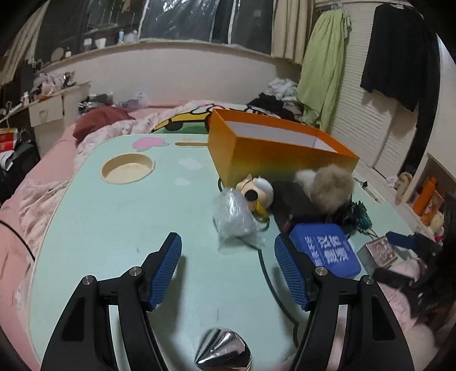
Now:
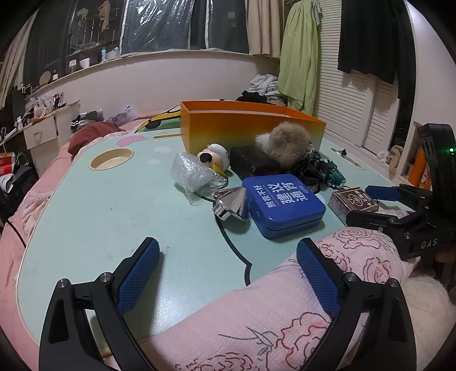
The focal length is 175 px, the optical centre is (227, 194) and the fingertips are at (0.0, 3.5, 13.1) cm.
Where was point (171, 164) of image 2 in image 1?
[210, 196]
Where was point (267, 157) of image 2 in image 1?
[308, 199]
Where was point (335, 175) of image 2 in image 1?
[364, 220]
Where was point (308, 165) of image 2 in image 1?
[348, 212]
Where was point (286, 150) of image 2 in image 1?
[333, 196]
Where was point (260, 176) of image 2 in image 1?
[308, 223]
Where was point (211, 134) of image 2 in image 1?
[254, 163]
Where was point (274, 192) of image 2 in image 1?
[322, 248]
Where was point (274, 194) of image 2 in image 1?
[322, 250]
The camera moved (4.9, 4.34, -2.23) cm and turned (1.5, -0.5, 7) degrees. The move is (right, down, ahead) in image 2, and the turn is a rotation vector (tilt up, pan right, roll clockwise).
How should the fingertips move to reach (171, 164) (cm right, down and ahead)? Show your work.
In image 1: (210, 196)
Lens distortion: too large to triangulate
Estimated depth ~ 22.6 cm
Right of the camera ~ -7.6 cm
Down from the camera ~ -4.0 cm
From the fingertips = (right, down, depth) - fingertips = (-7.6, -4.0, 22.6) - (0.0, 3.5, 13.1) = (-7.6, -7.5, 9.5) cm
Between the fingers? no
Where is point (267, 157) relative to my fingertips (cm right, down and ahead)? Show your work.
In image 1: (308, 199)
Lens distortion: too large to triangulate
Estimated depth ~ 20.0 cm
Right of the camera = (x - centre x) * depth / focal length = (267 - 227) * 20.0 / 175 = 4.6 cm
Down from the camera = (y - centre y) * depth / focal length = (157 - 194) * 20.0 / 175 = -4.2 cm
From the fingertips = (right, down, depth) - fingertips = (4.6, -4.2, 20.0) - (0.0, 3.5, 13.1) = (4.6, -7.7, 6.9) cm
Between the fingers? no
